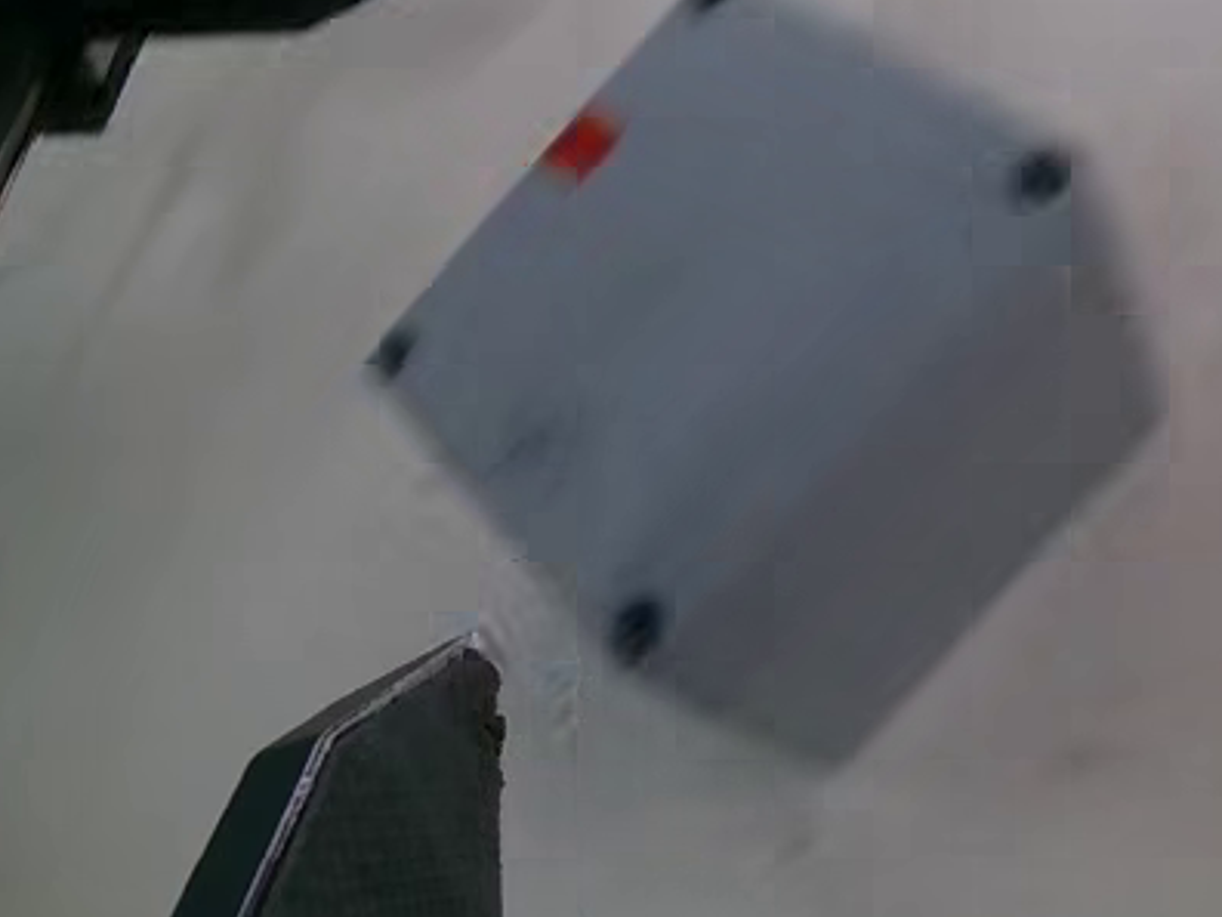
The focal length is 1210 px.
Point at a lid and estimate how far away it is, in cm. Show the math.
Pixel: (714, 359)
Opposite edges: (560, 598), (1013, 112)
Size in the image = √((1013 − 560)² + (598 − 112)²) = 664 px
Physical size ≈ 8.2 cm
Distance from the camera = focal length × physical size / size in the image = 1210 × 8.2 / 664 = 14.9 cm
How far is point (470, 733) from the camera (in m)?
0.098
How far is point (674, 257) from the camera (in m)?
0.154
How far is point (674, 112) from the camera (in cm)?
16.8
